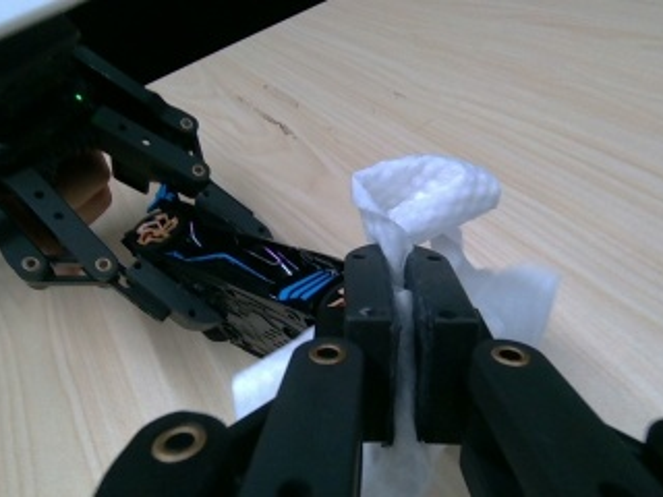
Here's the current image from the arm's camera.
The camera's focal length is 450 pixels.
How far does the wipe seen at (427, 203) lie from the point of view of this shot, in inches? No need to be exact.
4
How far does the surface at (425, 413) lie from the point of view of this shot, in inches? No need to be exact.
3
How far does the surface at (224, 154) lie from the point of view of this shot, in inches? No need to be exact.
13
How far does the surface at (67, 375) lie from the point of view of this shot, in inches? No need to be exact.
9
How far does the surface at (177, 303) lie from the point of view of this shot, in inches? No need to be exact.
7
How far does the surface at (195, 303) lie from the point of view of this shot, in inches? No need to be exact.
7
